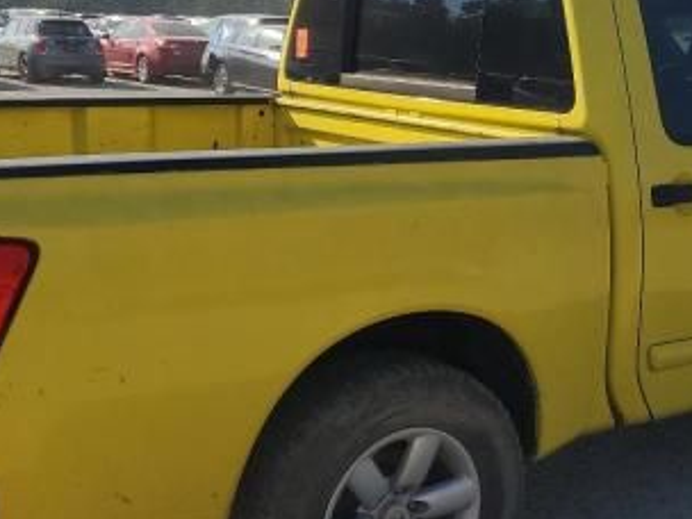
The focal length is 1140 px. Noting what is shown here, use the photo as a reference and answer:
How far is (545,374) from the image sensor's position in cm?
321

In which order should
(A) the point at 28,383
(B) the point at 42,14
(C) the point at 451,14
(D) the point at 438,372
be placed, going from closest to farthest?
(A) the point at 28,383 < (D) the point at 438,372 < (C) the point at 451,14 < (B) the point at 42,14

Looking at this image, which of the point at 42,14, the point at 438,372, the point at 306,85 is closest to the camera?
the point at 438,372

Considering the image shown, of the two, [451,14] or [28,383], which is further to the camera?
[451,14]

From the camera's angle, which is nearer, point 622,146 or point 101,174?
point 101,174

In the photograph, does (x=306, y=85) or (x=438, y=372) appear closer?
(x=438, y=372)

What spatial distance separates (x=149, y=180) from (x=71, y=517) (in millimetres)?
771

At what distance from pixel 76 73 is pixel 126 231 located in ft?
77.5

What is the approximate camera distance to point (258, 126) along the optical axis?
480 centimetres

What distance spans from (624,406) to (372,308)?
41.0 inches

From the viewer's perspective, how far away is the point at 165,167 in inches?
99.7

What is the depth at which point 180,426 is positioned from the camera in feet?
8.61

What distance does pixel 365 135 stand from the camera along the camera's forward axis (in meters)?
4.36

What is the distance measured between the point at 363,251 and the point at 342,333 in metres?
0.21

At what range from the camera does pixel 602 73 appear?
330 cm

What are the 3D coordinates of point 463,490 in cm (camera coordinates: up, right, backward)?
(-64, 33, -314)

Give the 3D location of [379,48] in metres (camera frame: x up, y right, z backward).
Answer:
(0.81, 0.13, -4.40)

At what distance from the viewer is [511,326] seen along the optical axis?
308cm

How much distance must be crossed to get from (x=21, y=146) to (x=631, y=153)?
229 centimetres

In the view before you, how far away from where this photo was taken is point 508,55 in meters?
3.65

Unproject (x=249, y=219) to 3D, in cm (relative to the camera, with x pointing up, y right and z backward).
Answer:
(9, -22, -260)

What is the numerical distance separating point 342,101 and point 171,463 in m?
2.21

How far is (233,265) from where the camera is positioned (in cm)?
259
